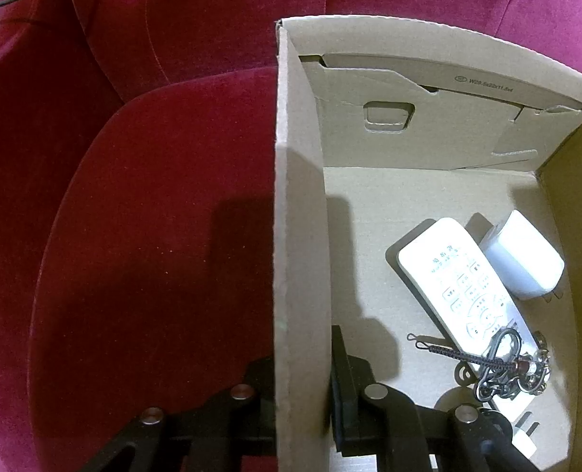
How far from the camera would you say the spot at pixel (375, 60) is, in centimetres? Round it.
12 centimetres
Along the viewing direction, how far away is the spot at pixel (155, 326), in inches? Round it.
7 inches
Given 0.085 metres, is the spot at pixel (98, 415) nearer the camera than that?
nope
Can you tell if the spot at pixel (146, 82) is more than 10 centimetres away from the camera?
yep
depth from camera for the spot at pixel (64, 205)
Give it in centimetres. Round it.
24 centimetres
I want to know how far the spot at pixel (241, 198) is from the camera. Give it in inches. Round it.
8 inches
